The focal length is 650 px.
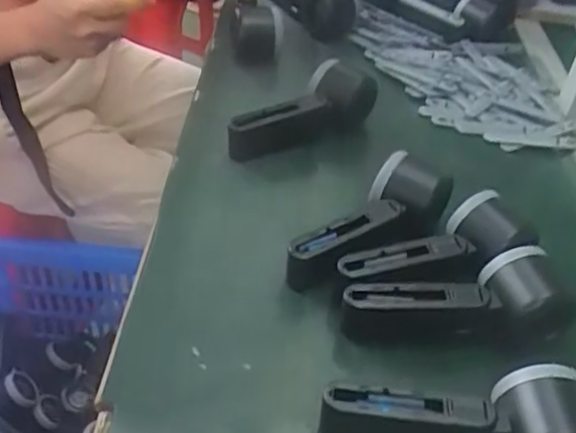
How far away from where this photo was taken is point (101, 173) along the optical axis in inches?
36.98

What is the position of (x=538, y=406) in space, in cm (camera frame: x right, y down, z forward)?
(15.2, 11.5, 39.1)

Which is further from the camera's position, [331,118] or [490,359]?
[331,118]

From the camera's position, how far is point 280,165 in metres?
0.623

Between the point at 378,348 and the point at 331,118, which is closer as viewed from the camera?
the point at 378,348

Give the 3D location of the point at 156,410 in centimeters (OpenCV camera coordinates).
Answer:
(-8.5, 12.4, 41.5)

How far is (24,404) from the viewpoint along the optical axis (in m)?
0.955

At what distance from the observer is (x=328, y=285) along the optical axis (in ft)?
1.633

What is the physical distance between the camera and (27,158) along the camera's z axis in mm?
858

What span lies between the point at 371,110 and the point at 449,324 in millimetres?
278

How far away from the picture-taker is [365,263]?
48.2cm

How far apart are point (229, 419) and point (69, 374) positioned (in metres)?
0.738

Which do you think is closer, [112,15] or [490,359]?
[490,359]

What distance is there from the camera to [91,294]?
1.003 meters

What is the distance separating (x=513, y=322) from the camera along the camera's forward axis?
465 millimetres

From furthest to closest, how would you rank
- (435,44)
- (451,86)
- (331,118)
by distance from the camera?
(435,44) > (451,86) > (331,118)

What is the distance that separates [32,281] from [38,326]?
0.106m

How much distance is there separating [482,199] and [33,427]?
0.757m

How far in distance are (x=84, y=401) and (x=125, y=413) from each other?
23.27 inches

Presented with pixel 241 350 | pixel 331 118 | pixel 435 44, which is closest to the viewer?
pixel 241 350

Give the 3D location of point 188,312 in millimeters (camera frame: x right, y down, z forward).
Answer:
(-72, 70, 468)

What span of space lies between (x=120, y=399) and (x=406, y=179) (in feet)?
0.929

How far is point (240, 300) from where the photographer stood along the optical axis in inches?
19.18
